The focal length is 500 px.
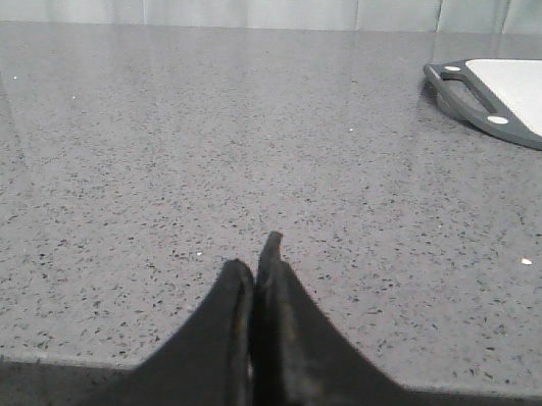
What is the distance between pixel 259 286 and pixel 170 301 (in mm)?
114

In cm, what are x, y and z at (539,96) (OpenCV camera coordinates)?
(23.7, -9.5, 44.7)

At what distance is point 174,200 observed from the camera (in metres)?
0.29

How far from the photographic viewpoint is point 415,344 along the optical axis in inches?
7.88

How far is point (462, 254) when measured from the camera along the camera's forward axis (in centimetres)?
25.3

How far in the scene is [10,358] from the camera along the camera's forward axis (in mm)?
192

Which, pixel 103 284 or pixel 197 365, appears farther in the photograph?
pixel 103 284

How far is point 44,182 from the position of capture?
1.023 feet

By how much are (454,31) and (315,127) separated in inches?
17.28

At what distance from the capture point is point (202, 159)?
0.34m

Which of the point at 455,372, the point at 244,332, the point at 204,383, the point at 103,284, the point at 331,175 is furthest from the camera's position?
the point at 331,175

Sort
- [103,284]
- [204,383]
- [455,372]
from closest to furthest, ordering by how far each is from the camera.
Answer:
[204,383] → [455,372] → [103,284]

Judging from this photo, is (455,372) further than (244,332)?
Yes

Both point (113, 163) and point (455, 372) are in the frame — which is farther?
point (113, 163)

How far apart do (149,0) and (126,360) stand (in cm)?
65.5

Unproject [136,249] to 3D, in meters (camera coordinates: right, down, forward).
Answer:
(-0.068, 0.023, 0.252)

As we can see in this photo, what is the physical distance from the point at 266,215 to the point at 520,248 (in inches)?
5.15

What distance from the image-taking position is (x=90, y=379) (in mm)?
192

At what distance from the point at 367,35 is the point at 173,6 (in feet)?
0.94

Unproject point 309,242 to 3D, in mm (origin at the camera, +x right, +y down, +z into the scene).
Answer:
(20, 20, 259)

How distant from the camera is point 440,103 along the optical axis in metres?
0.45

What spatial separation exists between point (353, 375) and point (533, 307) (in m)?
0.18

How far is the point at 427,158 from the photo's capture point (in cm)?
34.8
